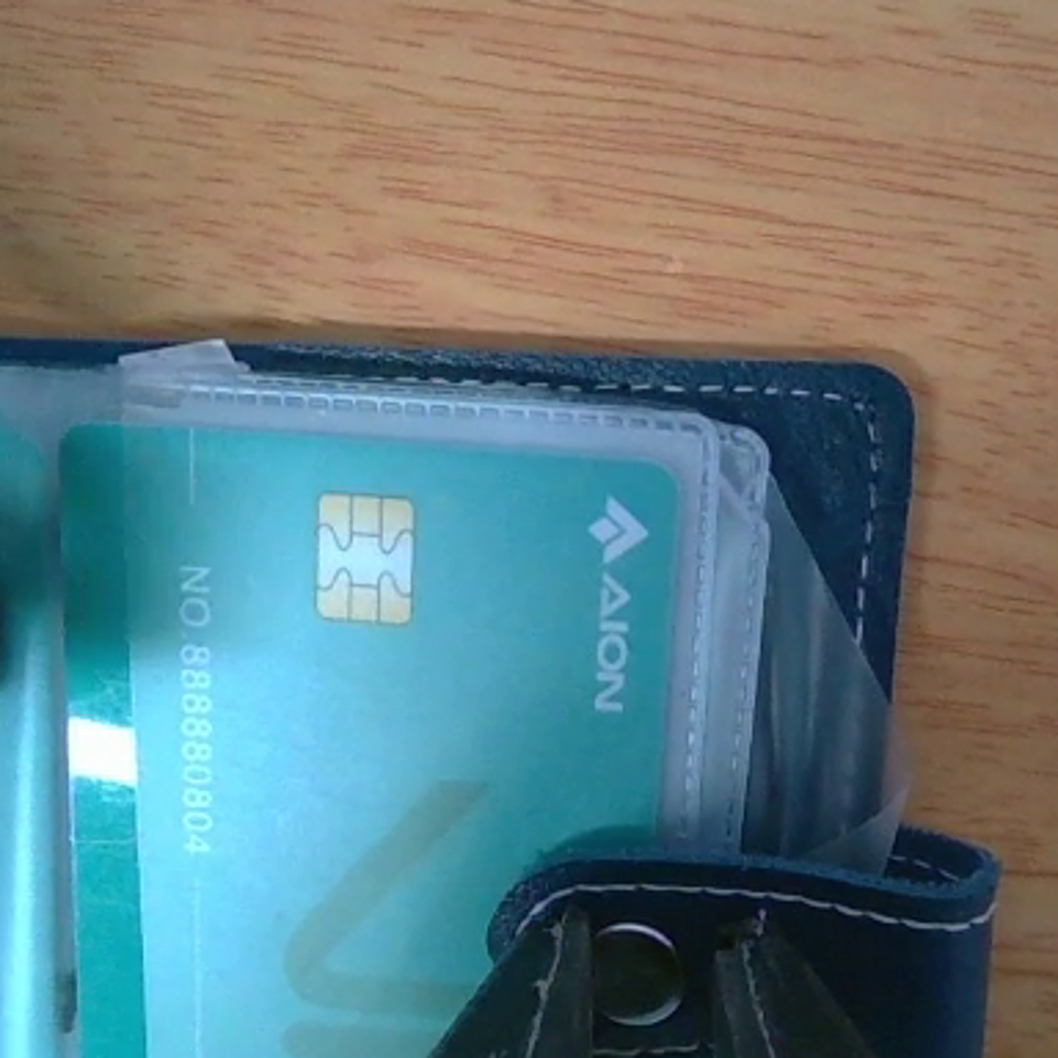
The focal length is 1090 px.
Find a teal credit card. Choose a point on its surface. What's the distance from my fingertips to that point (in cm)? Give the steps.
Where the fingertips would meet: at (652, 979), depth ≈ 9.5 cm
Teal credit card: at (367, 665), depth ≈ 9.3 cm
Forward = object depth - fingertip depth = 9.3 - 9.5 = -0.2 cm
Right of the fingertips ≈ -2.4 cm
Down from the fingertips ≈ -2.8 cm
Total distance = sqrt(forward^2 + right^2 + down^2) = sqrt((-0.2)^2 + (-2.4)^2 + (-2.8)^2) = 3.7 cm
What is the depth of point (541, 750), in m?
0.094
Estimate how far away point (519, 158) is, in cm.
9.7
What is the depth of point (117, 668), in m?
0.095
